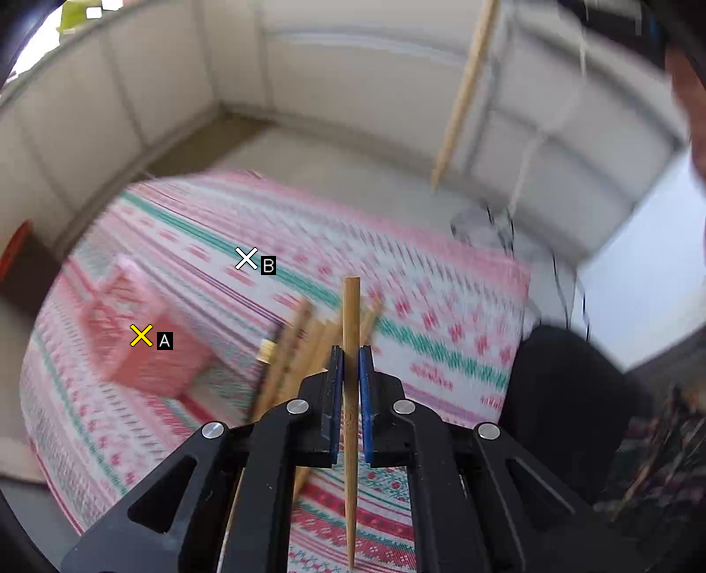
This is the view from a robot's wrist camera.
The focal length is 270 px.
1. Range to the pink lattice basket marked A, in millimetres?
141 millimetres.
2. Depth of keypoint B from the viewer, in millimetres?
275 millimetres.
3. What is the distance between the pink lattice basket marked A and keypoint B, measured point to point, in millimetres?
151 millimetres.
